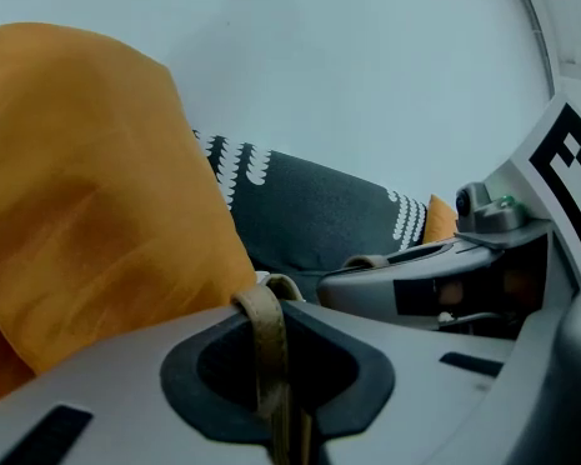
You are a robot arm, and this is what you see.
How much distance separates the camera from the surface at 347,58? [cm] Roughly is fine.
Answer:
40 centimeters from the camera.
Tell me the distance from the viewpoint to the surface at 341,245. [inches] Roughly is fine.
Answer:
The surface at 341,245 sits about 24 inches away.
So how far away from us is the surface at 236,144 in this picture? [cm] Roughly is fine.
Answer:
I'd estimate 40 centimeters.
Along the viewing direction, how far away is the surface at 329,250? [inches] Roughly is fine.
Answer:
That's 23 inches.
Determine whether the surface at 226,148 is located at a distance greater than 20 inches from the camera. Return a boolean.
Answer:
False
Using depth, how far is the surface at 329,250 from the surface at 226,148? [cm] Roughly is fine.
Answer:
I'd say 42 centimeters.
